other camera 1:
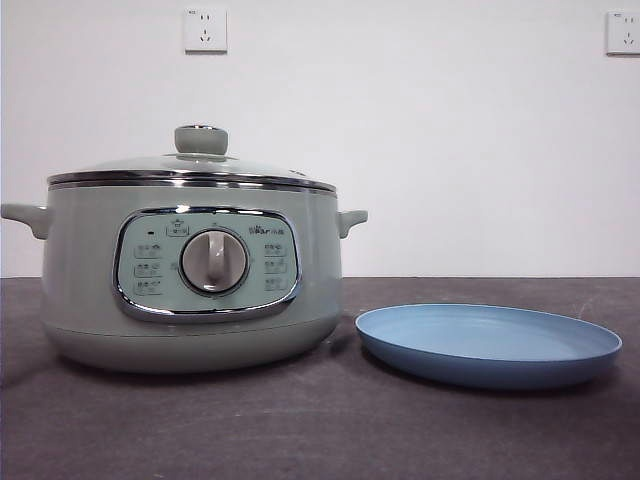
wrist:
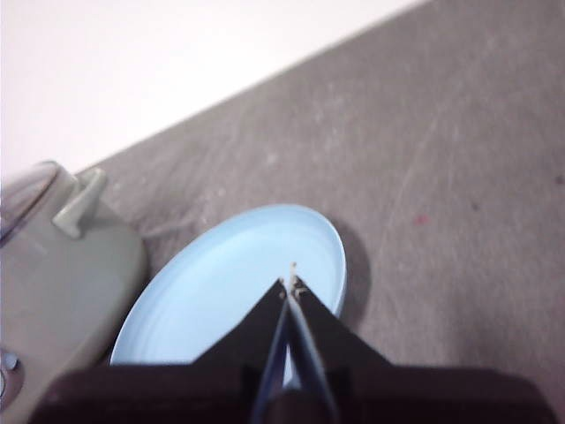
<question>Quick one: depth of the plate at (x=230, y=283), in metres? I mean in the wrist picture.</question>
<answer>0.338 meters</answer>
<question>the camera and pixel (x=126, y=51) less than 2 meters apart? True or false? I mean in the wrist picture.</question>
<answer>true</answer>
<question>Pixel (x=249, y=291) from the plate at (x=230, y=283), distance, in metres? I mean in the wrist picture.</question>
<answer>0.025 meters</answer>
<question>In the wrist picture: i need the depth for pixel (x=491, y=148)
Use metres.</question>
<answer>0.306 meters</answer>
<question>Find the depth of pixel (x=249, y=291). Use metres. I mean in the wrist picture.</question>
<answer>0.320 meters</answer>
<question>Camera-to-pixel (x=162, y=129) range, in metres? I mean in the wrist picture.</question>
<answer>0.847 meters</answer>
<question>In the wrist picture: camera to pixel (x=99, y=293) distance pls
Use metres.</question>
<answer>0.335 meters</answer>
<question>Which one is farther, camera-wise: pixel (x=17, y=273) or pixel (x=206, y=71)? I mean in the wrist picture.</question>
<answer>pixel (x=206, y=71)</answer>
